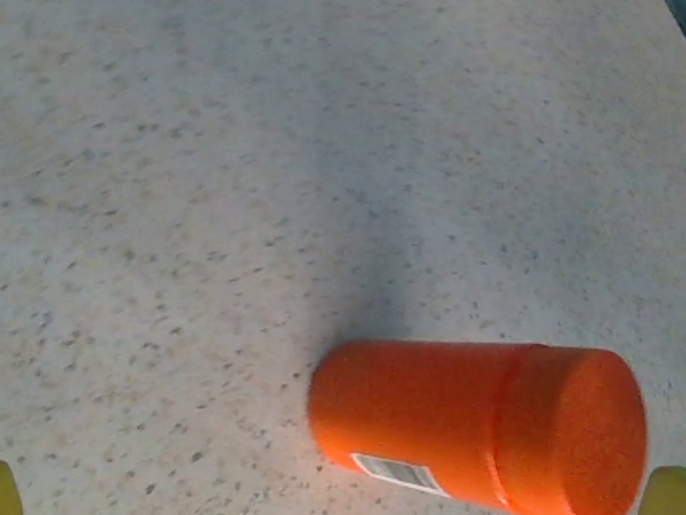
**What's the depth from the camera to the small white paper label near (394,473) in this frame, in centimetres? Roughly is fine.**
22 centimetres

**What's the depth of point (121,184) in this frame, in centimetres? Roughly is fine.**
21 centimetres

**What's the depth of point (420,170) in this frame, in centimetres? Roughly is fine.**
30 centimetres

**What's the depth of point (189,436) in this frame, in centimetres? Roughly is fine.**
21 centimetres

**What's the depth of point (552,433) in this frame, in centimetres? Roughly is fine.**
17 centimetres

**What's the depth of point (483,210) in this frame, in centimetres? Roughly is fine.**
32 centimetres

